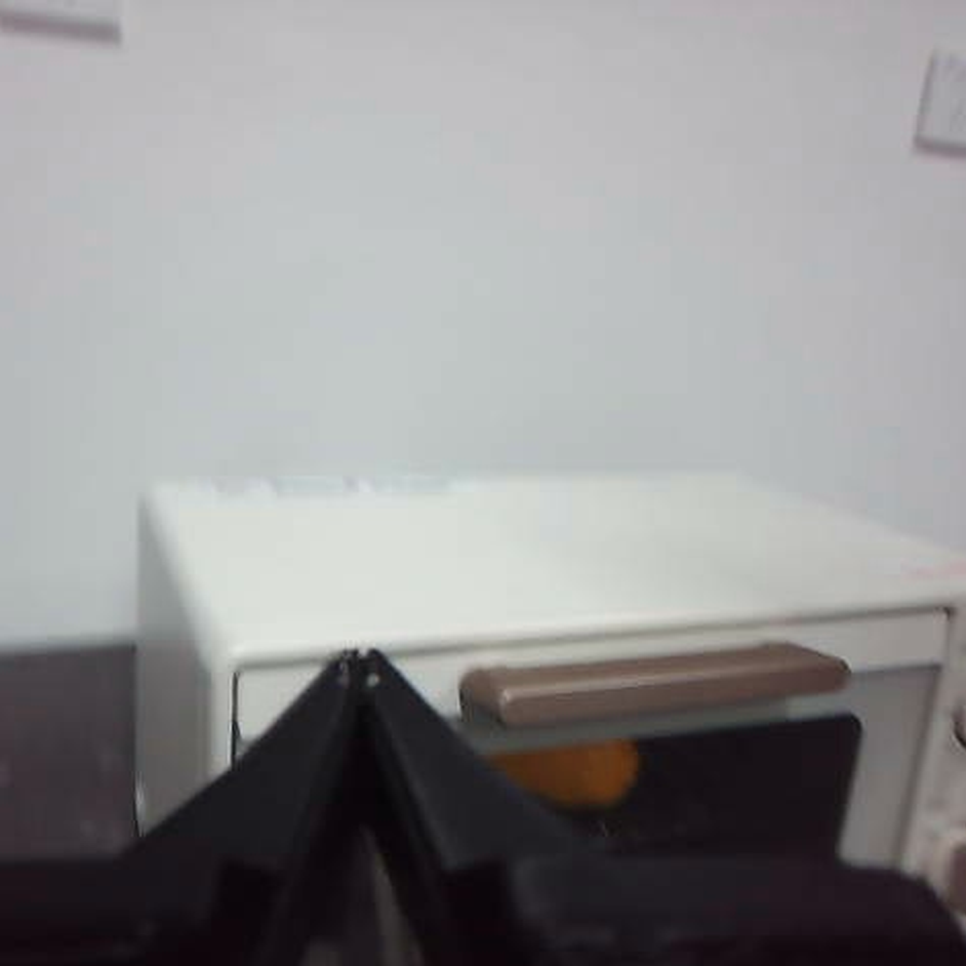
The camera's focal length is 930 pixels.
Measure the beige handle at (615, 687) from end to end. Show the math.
Physical span: about 13.6 cm
Edges: (463, 700), (847, 668)
Span in the image = sqrt((847 - 463)^2 + (700 - 668)^2) = 385 px
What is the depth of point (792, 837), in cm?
38.6
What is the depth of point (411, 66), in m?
0.75
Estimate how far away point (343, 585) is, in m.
0.34
